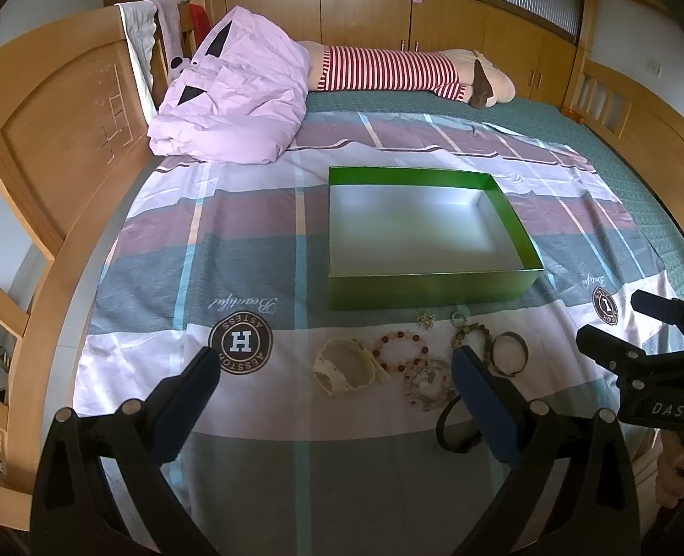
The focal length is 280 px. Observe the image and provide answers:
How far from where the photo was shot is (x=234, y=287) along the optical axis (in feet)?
1.172

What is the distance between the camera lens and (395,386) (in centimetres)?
28.6

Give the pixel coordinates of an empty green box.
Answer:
(425,289)

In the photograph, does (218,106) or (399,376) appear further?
(218,106)

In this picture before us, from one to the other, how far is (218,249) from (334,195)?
20.2cm

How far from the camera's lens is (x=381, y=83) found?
0.822 m

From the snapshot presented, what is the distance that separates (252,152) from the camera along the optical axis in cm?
49.5

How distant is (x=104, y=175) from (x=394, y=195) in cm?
56.2

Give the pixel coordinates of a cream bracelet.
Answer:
(329, 375)

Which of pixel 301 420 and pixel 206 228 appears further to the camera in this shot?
pixel 206 228

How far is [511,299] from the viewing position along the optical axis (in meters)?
0.344

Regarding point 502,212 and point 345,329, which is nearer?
point 345,329

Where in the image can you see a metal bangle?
[525,352]

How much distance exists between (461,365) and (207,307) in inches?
12.73

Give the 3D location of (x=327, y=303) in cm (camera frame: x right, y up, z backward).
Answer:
(-1.8, -3.1, -34.7)

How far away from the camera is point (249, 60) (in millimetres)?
525

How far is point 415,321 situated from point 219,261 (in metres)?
0.283

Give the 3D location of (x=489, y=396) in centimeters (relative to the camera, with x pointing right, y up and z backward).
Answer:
(4.9, -3.9, -7.8)

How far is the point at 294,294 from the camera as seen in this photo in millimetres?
354

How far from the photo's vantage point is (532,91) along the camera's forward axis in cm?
101.9
